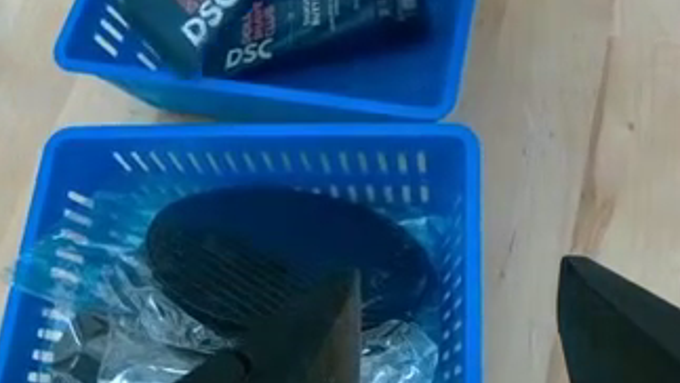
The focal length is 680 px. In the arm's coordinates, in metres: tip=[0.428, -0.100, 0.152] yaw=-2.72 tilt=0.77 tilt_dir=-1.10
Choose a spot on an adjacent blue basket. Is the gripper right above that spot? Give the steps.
Adjacent blue basket: pixel (93, 177)
Going straight down, the gripper lands at: (444, 372)
Error right in the image ≈ -0.126 m
Error up in the image ≈ 0.069 m
Image right, in the arm's axes = (cos(yaw), sin(yaw)) = (cos(-2.72), sin(-2.72)) = (-0.912, -0.409)
Image up, in the arm's axes = (-sin(yaw), cos(yaw)) = (0.409, -0.912)
Move = error right * image right + error up * image up = -0.126 * (-0.912, -0.409) + 0.069 * (0.409, -0.912) = (0.143, -0.011) m
Goal = tip + move = (0.428, -0.100) + (0.143, -0.011) = (0.571, -0.111) m
Distance to move = sqrt(0.143^2 + (-0.011)^2) = 0.143 m
Lined up (within 0.02 m)? 0.143 >= 0.02, so no
